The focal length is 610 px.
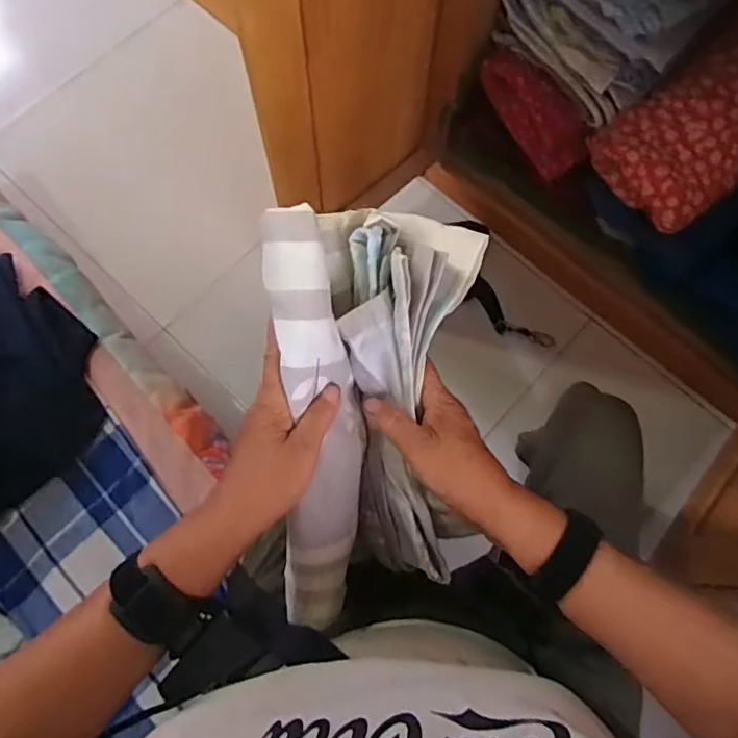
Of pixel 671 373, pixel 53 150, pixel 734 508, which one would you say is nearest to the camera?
pixel 734 508

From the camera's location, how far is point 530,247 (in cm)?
116.5

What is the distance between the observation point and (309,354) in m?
0.39

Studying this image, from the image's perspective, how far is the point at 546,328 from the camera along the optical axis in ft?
3.89

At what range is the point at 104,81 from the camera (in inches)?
48.92

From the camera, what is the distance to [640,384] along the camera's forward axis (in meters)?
1.11

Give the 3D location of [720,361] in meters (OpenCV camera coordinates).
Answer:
(0.590, -0.012, 1.016)

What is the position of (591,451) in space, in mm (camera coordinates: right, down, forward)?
(225, 83, 612)

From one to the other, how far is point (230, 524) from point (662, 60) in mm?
862

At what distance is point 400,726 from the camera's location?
0.32 meters

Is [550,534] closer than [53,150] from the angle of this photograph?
Yes

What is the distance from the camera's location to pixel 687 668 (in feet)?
1.13

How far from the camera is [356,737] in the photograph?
31.3 centimetres

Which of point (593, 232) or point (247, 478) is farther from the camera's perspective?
point (593, 232)

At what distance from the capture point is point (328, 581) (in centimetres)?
43.3

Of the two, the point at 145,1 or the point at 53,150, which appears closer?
the point at 53,150

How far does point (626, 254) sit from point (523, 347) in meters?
0.24

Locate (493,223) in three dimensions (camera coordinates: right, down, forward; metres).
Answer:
(0.241, -0.282, 1.171)

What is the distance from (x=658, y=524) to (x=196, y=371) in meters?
0.89

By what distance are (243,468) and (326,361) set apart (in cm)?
8.8

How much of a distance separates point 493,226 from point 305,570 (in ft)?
2.95

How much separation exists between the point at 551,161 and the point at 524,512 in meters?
0.83

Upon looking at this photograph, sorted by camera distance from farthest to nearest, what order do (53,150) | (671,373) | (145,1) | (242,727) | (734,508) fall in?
(145,1) → (53,150) → (671,373) → (734,508) → (242,727)
